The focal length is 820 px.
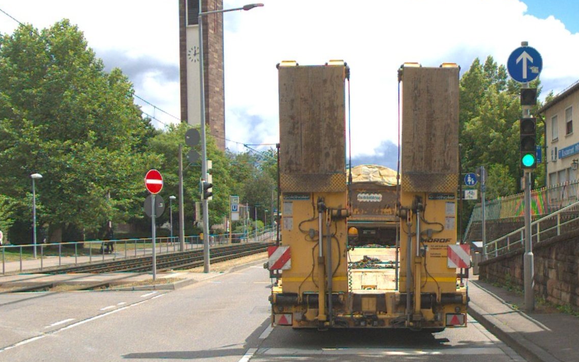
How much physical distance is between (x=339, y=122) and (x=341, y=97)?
0.29 m

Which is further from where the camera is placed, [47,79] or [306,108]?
[47,79]

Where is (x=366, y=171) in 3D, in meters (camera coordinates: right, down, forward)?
(2.01, -0.25, 21.50)

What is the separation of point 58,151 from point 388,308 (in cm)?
4020

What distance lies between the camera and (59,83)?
1891 inches

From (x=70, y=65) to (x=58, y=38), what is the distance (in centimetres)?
267

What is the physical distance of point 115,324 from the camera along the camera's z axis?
13.3 meters

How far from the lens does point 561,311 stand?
12.9 m

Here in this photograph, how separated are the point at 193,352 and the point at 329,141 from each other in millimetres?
3004

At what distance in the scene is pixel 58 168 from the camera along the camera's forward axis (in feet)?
157

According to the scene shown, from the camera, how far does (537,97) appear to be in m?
68.8

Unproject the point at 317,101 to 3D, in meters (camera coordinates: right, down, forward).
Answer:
(0.34, -0.91, 10.06)

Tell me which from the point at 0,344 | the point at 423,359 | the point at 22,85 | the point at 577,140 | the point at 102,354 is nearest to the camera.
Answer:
the point at 423,359

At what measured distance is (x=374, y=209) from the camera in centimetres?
2119

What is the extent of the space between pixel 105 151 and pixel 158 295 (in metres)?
35.0

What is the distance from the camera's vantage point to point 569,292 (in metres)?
13.0

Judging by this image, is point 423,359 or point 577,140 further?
point 577,140

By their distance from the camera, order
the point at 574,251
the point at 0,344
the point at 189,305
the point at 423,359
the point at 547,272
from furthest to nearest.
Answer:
the point at 189,305
the point at 547,272
the point at 574,251
the point at 0,344
the point at 423,359

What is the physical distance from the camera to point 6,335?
1212 centimetres

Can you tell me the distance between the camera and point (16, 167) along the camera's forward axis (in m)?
53.7

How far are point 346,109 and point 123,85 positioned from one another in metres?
43.7

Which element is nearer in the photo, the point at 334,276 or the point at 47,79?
the point at 334,276

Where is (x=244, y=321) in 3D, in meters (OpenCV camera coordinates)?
(-0.74, 2.21, 13.67)
